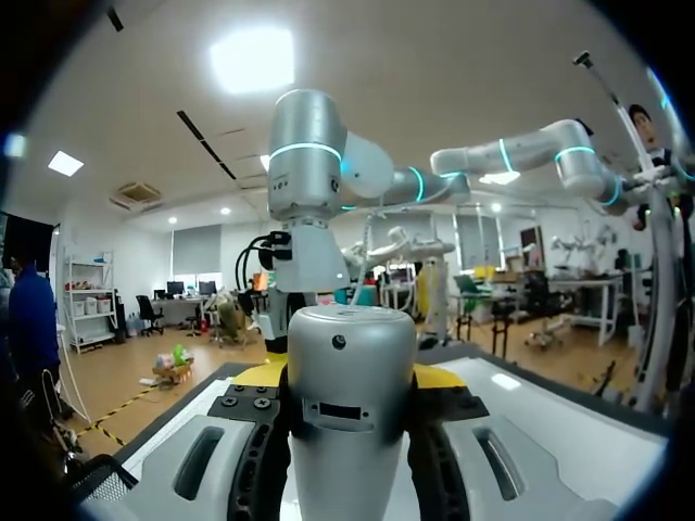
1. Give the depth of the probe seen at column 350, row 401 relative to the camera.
about 6.9 centimetres
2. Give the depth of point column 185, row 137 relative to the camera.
about 173.3 centimetres
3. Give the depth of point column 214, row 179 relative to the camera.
about 294.4 centimetres
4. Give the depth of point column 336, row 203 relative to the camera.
about 27.4 centimetres
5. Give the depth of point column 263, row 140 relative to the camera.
about 226.0 centimetres
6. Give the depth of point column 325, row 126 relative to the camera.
about 25.4 centimetres
